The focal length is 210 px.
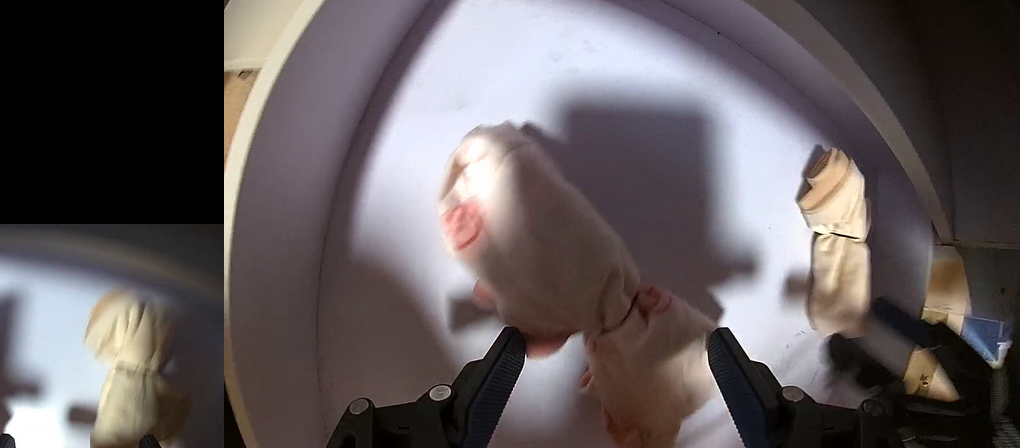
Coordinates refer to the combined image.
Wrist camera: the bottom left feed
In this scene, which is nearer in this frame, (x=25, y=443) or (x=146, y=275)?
(x=25, y=443)

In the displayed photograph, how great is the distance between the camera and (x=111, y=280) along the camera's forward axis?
0.238 metres

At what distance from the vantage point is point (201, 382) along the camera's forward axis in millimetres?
203

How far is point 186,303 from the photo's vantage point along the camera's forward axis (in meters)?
0.236

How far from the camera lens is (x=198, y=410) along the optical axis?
0.192 meters

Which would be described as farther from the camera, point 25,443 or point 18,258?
point 18,258

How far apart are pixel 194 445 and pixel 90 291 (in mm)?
200

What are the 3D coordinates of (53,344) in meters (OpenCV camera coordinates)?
(-0.061, 0.008, 0.210)

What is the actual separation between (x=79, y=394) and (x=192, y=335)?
13.9 cm

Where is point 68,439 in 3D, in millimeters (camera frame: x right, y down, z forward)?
(-40, 99, 177)

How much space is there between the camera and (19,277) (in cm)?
23.7

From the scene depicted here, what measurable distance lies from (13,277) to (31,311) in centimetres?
6.0

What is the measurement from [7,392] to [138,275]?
20.3 cm

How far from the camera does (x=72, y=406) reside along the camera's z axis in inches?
7.39

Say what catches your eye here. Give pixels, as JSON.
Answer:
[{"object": "beige cloth roll", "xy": [128, 381]}]

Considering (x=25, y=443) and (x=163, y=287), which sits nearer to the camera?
(x=25, y=443)

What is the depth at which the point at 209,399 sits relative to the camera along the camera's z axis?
0.197m

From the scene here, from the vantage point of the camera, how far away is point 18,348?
0.209 metres
